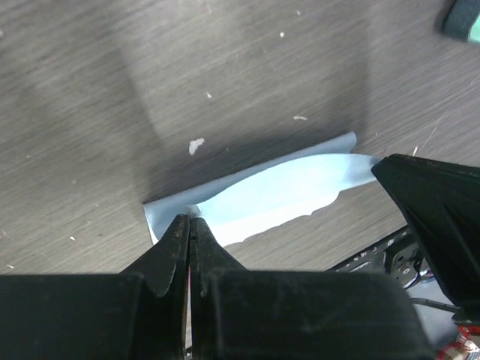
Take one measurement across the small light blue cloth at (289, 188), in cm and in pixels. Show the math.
Physical size ~ 14.3 cm
Edge pixels: (152, 237), (377, 158)
Size in pixels = sqrt((377 - 152)**2 + (237 - 158)**2) = 238 px
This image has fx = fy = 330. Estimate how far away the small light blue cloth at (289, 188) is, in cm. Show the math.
Depth = focal length * physical size / size in pixels = 330 * 14.3 / 238 = 19.8 cm
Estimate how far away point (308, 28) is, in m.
0.157
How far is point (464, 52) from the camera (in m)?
0.206
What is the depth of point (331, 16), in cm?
15.8
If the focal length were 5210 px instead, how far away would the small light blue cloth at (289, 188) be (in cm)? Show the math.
Depth = focal length * physical size / size in pixels = 5210 * 14.3 / 238 = 313.0 cm
